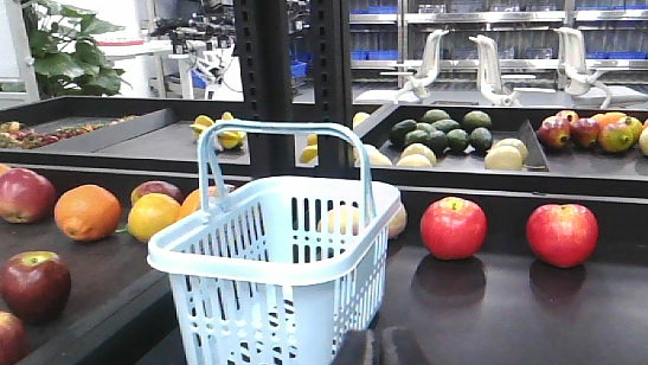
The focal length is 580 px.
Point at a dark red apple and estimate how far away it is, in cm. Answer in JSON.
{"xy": [36, 279], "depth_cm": 68.3}
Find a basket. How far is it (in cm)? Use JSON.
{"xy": [273, 280], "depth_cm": 48.6}
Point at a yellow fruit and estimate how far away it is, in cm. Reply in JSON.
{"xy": [156, 211], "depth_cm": 91.2}
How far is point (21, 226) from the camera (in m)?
1.044
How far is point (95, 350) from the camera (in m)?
0.537
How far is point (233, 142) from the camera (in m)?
1.543
